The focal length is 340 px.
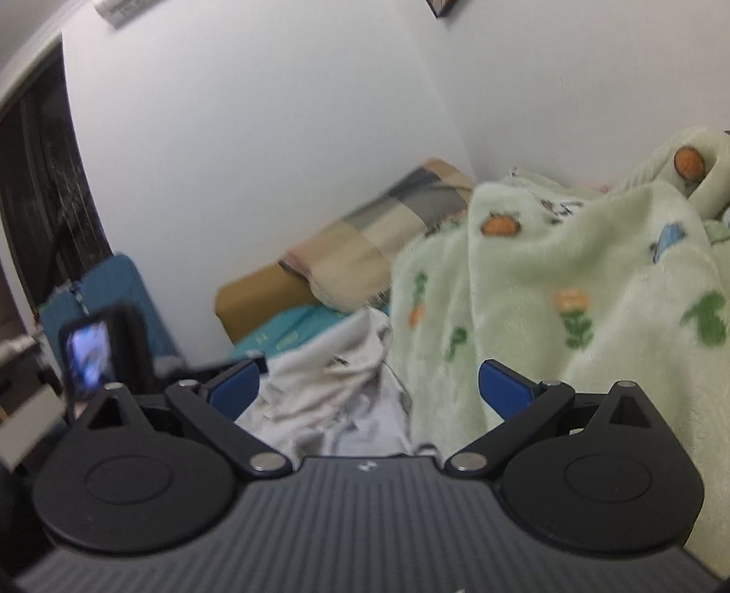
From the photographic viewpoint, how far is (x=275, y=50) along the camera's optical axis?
3.344 ft

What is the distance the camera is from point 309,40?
1.016 meters

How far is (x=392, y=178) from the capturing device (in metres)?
1.182

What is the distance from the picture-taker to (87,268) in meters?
1.269

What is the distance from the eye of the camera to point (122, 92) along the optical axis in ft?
3.250

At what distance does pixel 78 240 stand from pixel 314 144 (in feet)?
4.164

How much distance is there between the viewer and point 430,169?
1.082 meters

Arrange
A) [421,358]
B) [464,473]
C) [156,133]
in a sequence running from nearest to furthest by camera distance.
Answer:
[464,473]
[421,358]
[156,133]

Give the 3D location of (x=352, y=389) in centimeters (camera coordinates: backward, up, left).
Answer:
(-50.4, -14.0, 1.9)

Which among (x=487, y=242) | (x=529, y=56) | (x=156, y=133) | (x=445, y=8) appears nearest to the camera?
(x=487, y=242)

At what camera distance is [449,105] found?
1108 millimetres

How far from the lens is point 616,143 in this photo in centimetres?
48.4

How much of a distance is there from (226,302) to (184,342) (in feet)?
1.191

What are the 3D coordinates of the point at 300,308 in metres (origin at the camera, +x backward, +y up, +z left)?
(-1.111, -0.038, 0.211)

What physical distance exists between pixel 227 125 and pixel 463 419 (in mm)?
1246

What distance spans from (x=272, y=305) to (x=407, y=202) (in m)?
0.560

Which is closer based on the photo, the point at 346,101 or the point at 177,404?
the point at 177,404

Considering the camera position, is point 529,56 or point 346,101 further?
point 346,101

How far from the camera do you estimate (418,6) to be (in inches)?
33.58

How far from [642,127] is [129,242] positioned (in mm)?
1679

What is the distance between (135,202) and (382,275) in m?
1.060

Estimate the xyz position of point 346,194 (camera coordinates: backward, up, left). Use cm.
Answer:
(-118.6, 36.3, 6.8)

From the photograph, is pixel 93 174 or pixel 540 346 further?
pixel 93 174
